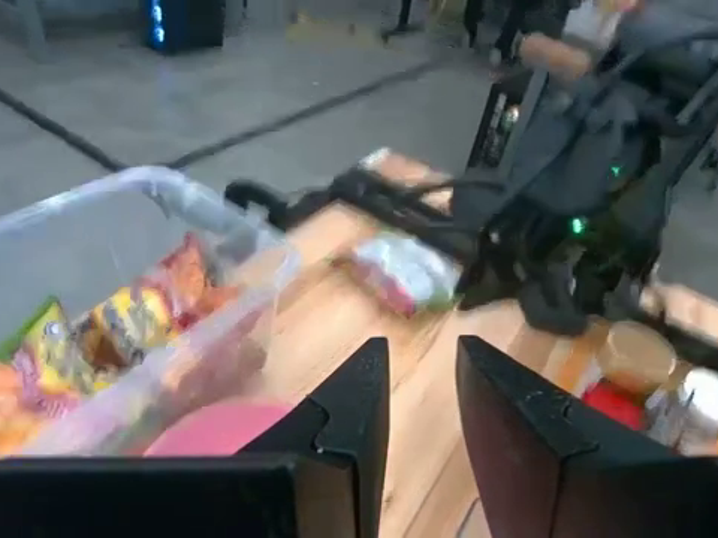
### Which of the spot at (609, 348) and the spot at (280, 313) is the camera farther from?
The spot at (280, 313).

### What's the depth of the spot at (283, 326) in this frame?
About 52.3 centimetres.

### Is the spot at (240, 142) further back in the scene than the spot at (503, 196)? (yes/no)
Yes.

